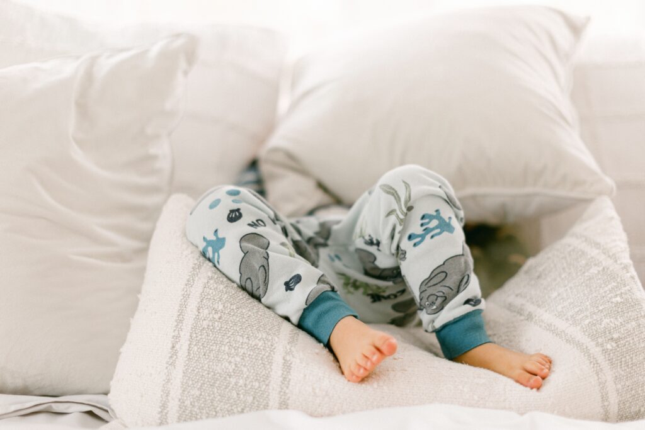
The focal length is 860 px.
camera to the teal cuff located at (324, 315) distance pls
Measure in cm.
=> 102.3 cm.
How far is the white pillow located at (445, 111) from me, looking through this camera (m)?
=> 1.279 m.
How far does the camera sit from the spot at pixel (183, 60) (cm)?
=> 125.3 cm.
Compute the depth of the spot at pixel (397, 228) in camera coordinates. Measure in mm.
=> 1066 mm.
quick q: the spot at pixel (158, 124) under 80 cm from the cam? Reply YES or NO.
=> NO.
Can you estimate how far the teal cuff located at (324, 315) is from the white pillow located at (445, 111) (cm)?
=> 41.5 cm.
